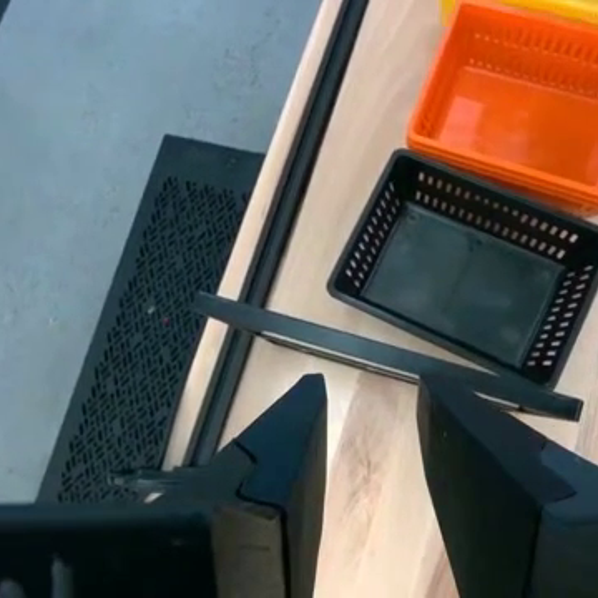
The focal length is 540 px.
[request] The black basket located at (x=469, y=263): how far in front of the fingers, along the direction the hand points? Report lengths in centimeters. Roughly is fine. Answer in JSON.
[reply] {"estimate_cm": 30}
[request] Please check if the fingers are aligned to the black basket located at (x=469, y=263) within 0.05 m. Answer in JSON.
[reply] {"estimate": false}
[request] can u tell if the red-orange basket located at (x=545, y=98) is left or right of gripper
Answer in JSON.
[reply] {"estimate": "right"}
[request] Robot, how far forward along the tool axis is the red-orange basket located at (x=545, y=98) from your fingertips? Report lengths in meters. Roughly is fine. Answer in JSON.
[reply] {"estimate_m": 0.35}
